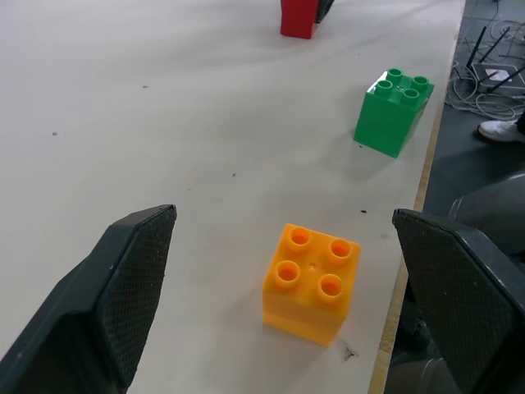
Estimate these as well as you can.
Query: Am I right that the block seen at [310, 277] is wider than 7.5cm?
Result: no
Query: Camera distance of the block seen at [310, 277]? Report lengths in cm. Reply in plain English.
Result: The camera is 12.4cm from the block seen at [310, 277].
